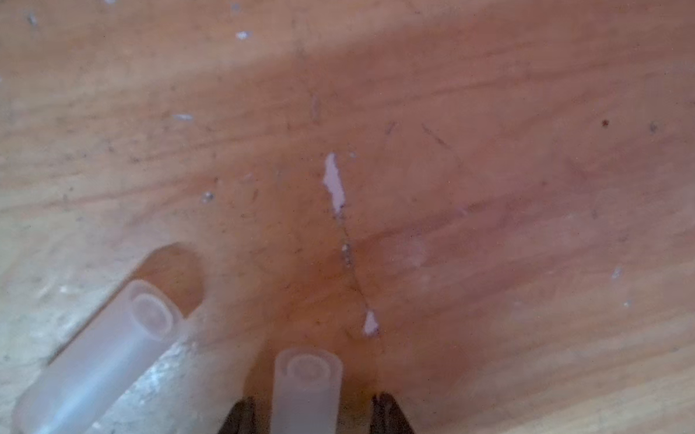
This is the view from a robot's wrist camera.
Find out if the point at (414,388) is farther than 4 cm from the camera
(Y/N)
Y

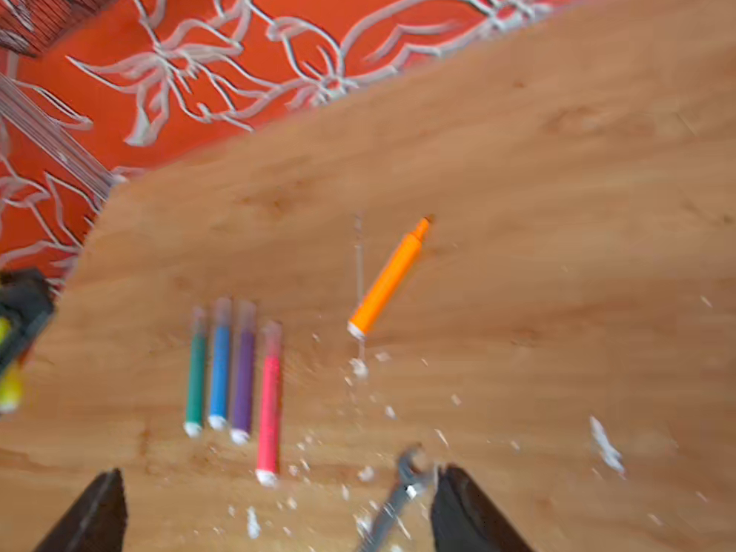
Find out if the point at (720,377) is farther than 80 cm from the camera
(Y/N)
N

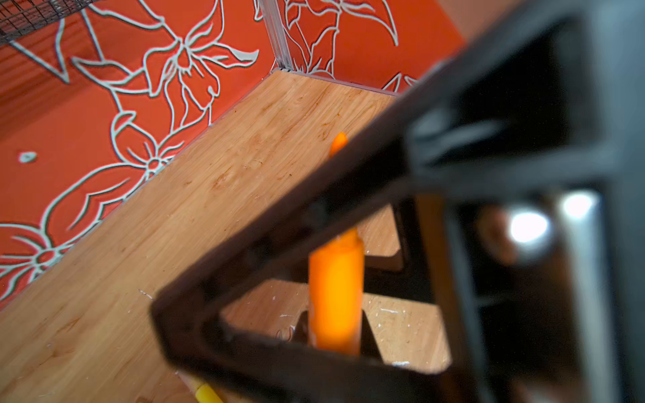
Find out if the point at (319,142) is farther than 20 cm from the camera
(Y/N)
Y

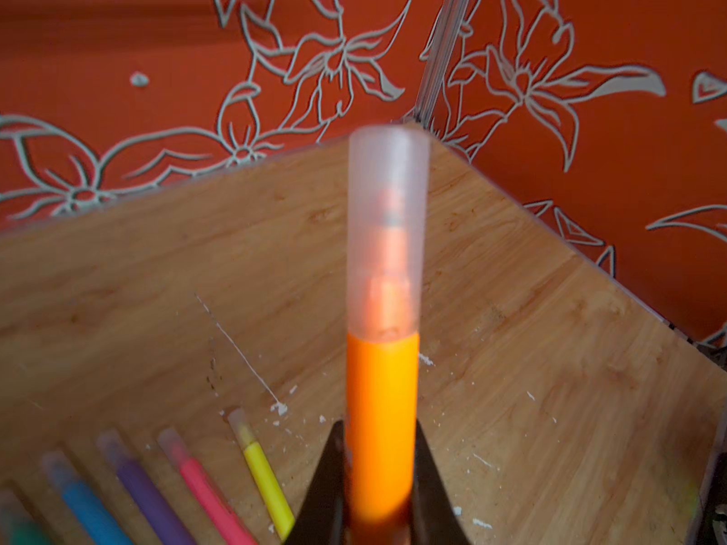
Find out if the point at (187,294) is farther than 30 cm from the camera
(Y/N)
Y

